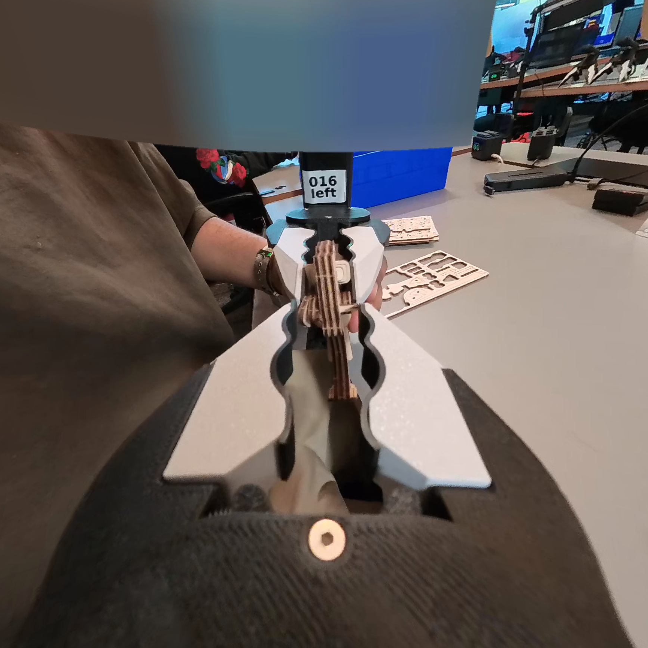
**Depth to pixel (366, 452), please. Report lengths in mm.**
73mm

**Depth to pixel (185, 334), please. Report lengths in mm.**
264mm

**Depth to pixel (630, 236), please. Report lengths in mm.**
387mm

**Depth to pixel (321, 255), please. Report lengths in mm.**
143mm

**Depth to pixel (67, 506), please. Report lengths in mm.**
138mm

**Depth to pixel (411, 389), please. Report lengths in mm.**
84mm

